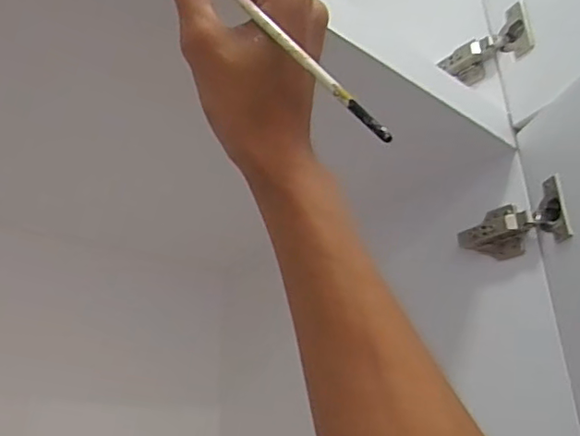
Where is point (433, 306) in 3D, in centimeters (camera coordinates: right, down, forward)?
(15.8, 9.7, 62.7)

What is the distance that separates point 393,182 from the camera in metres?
0.682

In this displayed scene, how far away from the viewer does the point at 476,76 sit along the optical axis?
65.4 centimetres

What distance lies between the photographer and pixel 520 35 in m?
0.616

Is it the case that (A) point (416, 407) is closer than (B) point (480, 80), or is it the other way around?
(A) point (416, 407)

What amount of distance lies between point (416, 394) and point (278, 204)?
110 mm

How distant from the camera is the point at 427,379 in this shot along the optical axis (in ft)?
0.791

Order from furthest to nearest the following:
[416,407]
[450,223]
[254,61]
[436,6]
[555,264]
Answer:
[436,6] > [450,223] > [555,264] > [254,61] > [416,407]

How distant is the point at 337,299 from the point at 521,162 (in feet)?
1.317

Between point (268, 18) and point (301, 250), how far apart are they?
4.53 inches

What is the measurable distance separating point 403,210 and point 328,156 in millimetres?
119

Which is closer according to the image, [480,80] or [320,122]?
[480,80]

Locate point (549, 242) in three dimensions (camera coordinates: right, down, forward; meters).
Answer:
(0.247, 0.023, 0.544)

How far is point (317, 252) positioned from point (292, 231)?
0.060 feet

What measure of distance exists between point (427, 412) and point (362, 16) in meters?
0.617

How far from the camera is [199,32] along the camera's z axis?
0.285m

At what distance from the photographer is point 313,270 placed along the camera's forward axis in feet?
0.884

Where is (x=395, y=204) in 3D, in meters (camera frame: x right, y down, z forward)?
(0.126, -0.016, 0.680)

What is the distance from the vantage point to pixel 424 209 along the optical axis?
657 mm

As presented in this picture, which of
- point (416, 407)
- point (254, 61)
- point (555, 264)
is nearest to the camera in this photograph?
point (416, 407)

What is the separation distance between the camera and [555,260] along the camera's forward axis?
529 mm

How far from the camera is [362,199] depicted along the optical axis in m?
0.703

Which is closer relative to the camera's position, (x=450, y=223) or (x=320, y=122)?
(x=450, y=223)
